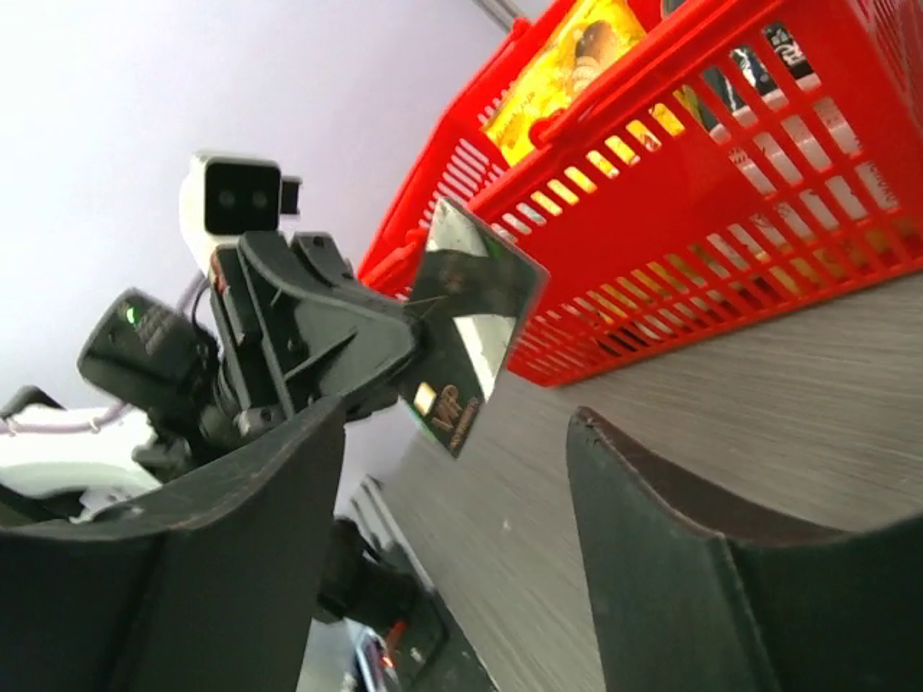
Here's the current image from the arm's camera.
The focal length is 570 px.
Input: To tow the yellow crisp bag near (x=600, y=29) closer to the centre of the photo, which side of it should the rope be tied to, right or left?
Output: left
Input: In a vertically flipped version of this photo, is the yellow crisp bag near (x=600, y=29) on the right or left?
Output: right
